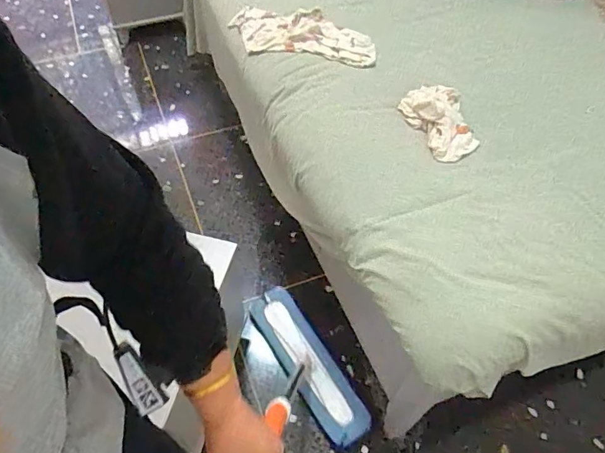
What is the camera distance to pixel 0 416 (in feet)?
0.617

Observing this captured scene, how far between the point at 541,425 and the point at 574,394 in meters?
0.128

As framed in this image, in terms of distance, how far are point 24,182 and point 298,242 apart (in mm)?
1195

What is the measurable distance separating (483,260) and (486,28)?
78.5cm

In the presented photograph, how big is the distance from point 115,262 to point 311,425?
91.0cm

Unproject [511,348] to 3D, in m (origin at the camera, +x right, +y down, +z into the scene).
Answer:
(0.334, 0.195, 0.743)

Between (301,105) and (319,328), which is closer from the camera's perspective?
(301,105)

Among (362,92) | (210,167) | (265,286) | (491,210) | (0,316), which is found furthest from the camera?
(210,167)

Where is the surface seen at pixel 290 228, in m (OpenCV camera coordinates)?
(-0.041, 0.008, 1.441)

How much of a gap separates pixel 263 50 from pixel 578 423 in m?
1.234

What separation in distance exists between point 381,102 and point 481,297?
50.5 centimetres

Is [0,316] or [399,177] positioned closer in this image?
[0,316]

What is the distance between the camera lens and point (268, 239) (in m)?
1.440

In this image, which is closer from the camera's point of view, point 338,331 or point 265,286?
point 338,331

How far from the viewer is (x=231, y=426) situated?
459 millimetres

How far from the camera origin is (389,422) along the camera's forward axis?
3.692 ft

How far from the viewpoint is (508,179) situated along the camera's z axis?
936 mm

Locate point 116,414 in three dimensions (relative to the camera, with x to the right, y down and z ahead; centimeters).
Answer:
(-17.3, 17.4, 41.0)

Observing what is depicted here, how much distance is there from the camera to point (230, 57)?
128.8 cm

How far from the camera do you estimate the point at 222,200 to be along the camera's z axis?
152.5 cm

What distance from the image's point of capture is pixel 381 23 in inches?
56.11

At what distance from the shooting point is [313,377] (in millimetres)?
1190

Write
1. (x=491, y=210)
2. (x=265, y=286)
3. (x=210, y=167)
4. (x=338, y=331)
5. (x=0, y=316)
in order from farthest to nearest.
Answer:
(x=210, y=167) > (x=265, y=286) > (x=338, y=331) > (x=491, y=210) > (x=0, y=316)
